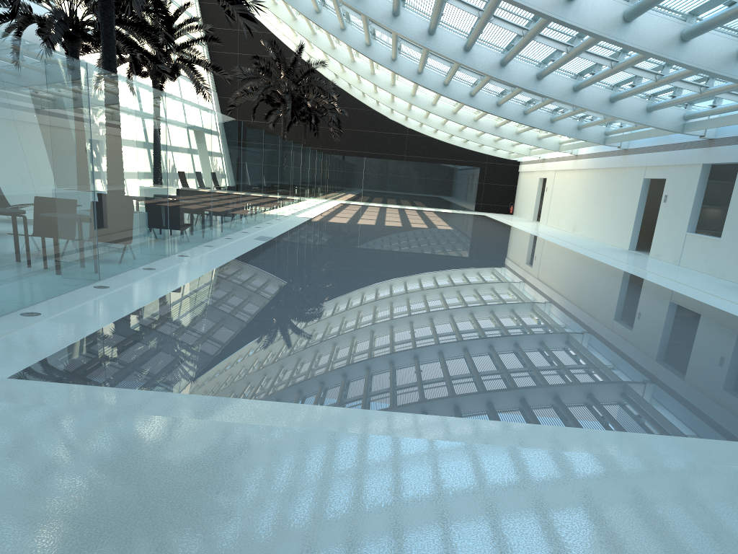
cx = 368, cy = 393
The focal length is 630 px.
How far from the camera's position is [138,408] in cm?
438

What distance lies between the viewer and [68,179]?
7417 millimetres

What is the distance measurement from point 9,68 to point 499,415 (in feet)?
18.8

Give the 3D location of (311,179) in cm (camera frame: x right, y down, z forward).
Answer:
(-280, -1045, 3071)

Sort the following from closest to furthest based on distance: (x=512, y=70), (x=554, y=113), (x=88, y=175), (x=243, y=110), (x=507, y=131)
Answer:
1. (x=88, y=175)
2. (x=512, y=70)
3. (x=554, y=113)
4. (x=507, y=131)
5. (x=243, y=110)

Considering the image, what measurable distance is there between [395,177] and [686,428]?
119 ft

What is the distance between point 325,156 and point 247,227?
20.9 m

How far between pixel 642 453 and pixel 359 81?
3183 cm

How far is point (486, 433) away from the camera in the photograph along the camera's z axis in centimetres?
449

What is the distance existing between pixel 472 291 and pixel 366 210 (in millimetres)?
22995

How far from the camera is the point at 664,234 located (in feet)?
59.8

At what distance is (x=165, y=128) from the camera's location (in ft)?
34.2

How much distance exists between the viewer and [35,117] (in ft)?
21.8

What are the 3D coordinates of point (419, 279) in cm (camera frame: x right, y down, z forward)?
(90, -205, 1126)

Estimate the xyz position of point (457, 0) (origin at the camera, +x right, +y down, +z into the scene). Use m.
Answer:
(1.75, -7.81, 12.47)

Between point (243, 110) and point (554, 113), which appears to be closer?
point (554, 113)

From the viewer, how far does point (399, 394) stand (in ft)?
17.0

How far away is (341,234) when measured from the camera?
718 inches

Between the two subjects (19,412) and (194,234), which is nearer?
(19,412)

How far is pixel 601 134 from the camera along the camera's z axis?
21.4m

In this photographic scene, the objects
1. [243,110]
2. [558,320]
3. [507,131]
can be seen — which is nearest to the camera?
[558,320]

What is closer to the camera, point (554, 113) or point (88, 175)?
point (88, 175)

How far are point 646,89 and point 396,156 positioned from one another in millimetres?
27596
